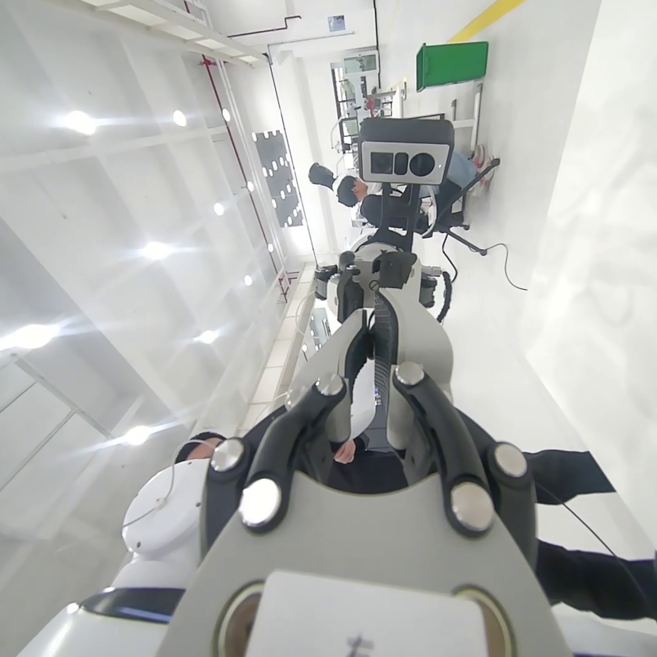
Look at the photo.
How long is the green bin at its longest point (cm)? Write numbers in words.
Answer:
forty-nine centimetres
